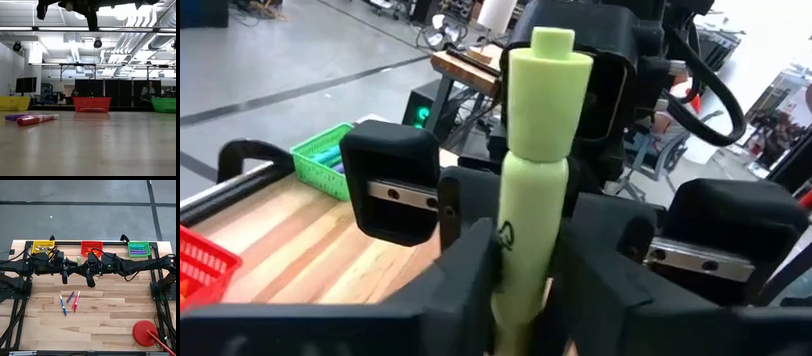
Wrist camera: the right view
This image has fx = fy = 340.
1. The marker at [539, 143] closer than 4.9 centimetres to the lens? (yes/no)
no
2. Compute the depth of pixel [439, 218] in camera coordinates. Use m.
Around 0.143 metres.
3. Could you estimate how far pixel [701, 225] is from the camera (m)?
Roughly 0.137 metres.
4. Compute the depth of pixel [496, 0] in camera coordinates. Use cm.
About 184.3 centimetres.
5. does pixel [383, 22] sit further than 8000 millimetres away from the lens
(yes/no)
no
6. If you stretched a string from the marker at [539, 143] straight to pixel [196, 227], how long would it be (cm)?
Roughly 51.9 centimetres in a straight line.
